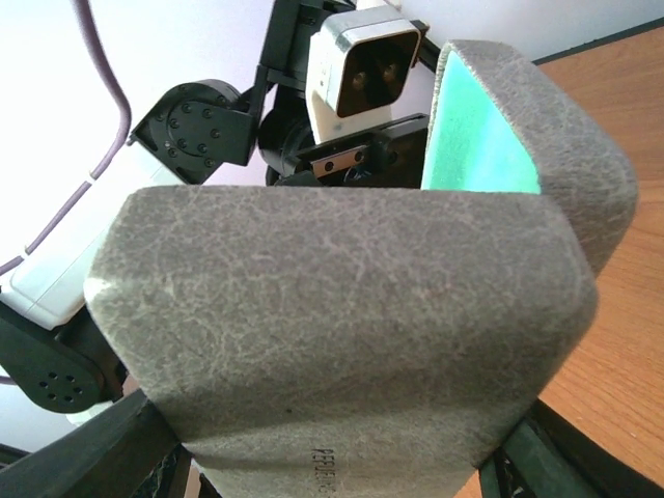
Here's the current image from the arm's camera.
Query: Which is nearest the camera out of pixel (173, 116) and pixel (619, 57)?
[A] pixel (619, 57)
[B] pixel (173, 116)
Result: B
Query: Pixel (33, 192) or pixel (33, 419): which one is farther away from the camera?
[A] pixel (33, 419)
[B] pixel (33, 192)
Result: A
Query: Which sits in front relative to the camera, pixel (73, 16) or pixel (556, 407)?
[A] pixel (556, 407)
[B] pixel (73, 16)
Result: A
